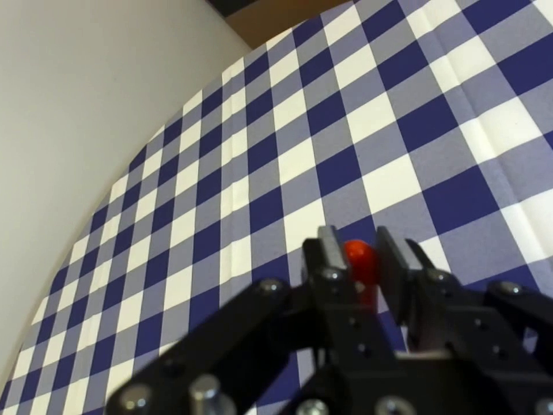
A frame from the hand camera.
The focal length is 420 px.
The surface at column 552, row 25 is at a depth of 31.3 centimeters.
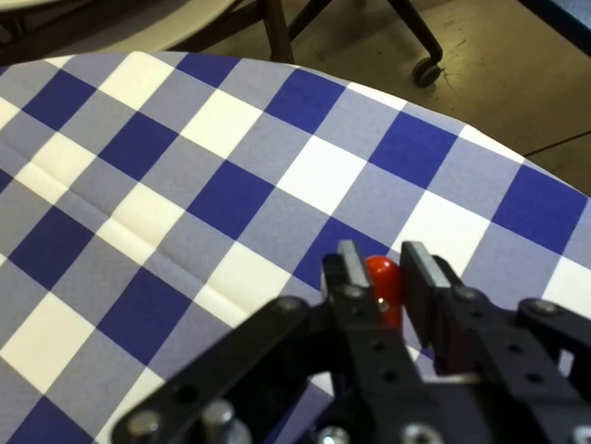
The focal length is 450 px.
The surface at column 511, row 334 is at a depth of 10.2 centimeters.
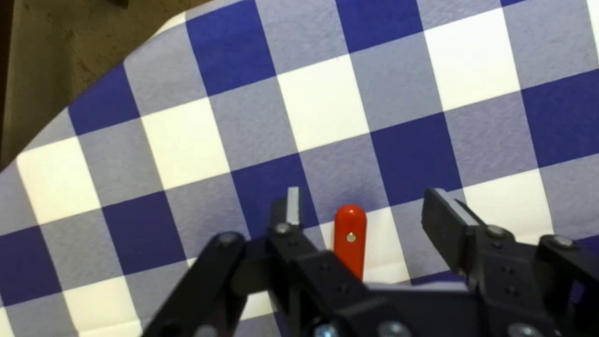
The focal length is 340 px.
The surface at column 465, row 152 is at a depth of 18.5 centimeters.
